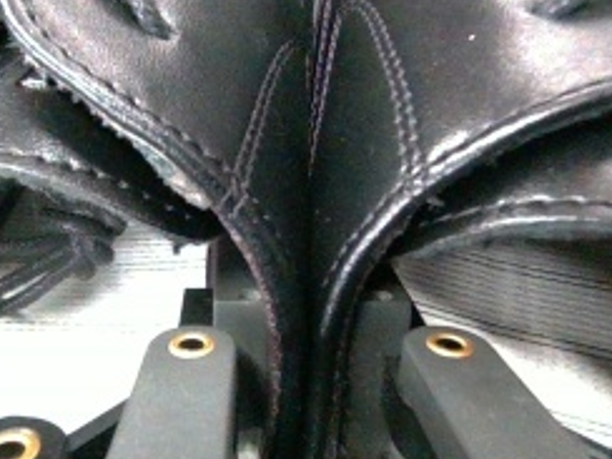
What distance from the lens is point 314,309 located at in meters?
0.084

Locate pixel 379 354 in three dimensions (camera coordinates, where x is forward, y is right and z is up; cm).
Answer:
(8.6, 1.1, -1.9)

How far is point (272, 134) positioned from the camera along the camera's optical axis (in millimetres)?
91

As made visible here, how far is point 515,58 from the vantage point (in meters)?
0.071

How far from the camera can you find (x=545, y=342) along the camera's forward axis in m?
0.148

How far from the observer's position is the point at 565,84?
0.066m

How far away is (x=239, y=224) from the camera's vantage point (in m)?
0.076

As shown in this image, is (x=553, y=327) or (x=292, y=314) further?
(x=553, y=327)

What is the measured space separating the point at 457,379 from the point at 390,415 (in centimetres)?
1.5

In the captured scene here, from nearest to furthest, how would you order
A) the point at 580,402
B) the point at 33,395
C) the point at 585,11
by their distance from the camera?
the point at 585,11 < the point at 580,402 < the point at 33,395

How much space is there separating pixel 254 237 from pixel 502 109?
0.036m

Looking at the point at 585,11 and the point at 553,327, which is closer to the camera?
the point at 585,11

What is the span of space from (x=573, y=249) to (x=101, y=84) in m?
0.126

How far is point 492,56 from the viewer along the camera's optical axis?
73 millimetres

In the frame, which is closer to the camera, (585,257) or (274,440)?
(274,440)

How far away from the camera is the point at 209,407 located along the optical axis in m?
0.064

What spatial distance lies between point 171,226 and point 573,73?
0.055 metres

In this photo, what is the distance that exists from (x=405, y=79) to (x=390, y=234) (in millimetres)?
24

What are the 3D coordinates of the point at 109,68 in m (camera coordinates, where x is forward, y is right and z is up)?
(0.071, -0.027, 0.022)

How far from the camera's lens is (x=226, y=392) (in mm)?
67

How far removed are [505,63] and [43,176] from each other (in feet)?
0.201

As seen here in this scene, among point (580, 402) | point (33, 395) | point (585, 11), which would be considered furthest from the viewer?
point (33, 395)

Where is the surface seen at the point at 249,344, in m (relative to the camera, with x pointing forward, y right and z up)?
(0.083, -0.009, -0.018)
